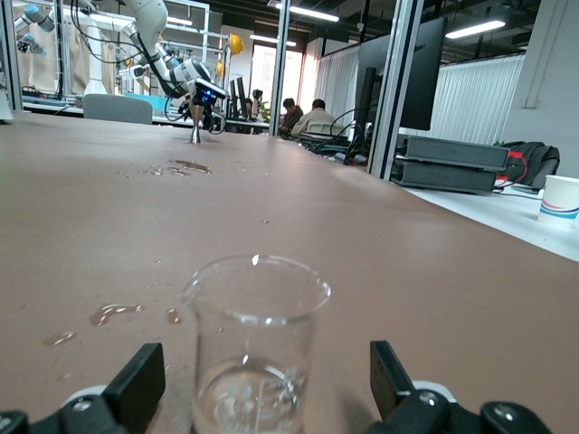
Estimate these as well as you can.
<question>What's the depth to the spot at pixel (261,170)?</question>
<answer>~0.749 m.</answer>
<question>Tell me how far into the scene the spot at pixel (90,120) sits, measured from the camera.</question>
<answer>~1.483 m.</answer>
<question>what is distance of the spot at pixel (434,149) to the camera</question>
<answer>~0.832 m.</answer>
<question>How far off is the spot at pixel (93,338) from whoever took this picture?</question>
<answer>~0.177 m.</answer>
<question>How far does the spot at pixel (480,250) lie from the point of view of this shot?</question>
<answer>~0.392 m.</answer>
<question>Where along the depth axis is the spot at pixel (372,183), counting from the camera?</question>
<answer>~0.736 m.</answer>
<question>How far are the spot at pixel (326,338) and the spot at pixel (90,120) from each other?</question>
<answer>~1.629 m.</answer>
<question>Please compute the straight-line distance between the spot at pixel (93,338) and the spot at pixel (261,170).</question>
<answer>~0.596 m.</answer>
